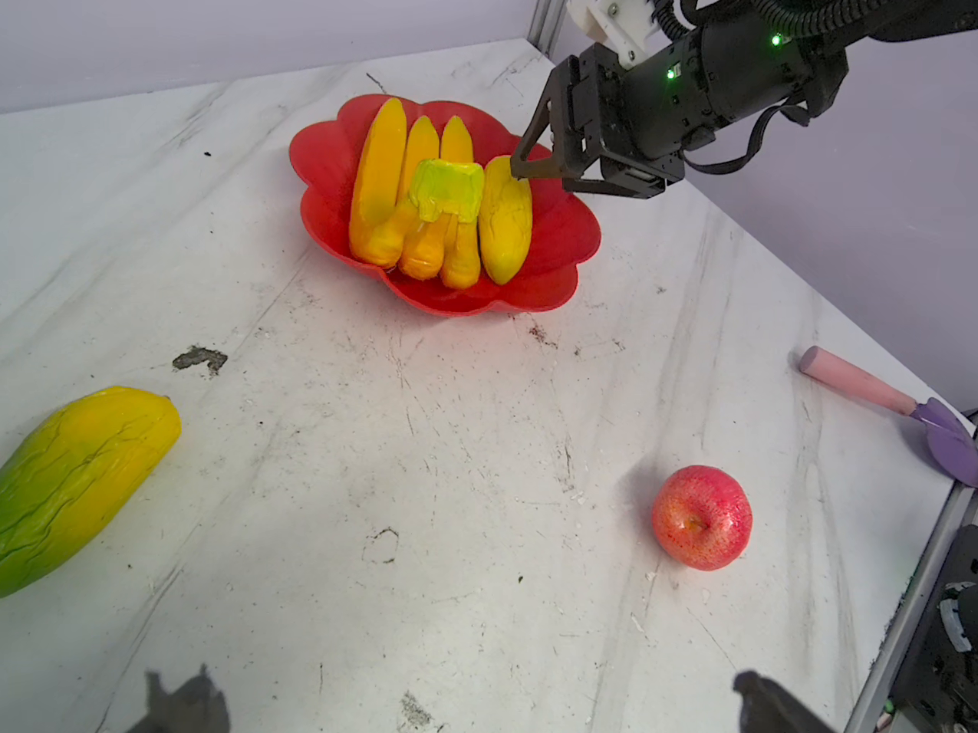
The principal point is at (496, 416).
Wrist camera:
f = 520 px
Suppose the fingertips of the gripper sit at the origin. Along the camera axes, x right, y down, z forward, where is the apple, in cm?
(13.6, 0.2, 23.1)
